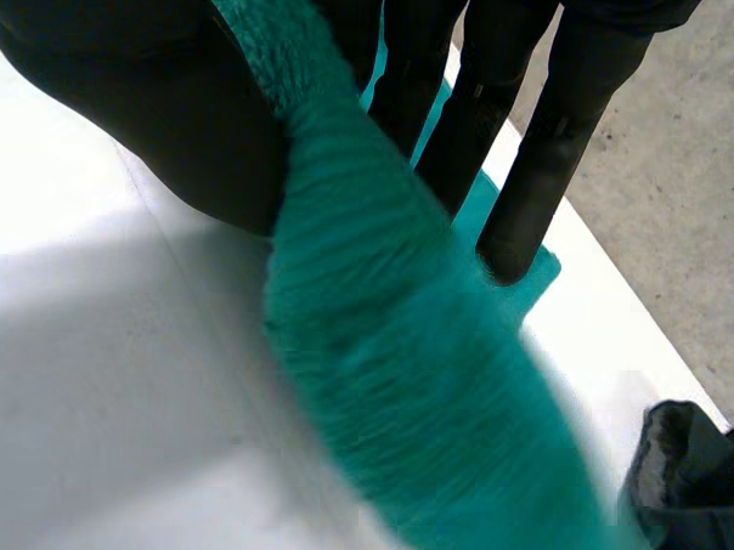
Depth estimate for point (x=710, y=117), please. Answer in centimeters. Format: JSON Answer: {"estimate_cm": 49.9}
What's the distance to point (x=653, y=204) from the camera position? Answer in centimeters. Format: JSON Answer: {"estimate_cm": 55.2}
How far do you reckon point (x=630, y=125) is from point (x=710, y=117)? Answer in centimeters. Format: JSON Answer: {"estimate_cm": 7.4}
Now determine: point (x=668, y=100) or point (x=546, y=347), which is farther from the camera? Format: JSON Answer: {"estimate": "point (x=668, y=100)"}
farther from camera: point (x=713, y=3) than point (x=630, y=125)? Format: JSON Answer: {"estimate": false}
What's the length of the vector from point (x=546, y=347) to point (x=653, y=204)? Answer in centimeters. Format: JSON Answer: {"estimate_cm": 30.2}
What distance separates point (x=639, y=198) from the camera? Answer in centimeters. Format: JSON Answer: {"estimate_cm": 55.9}
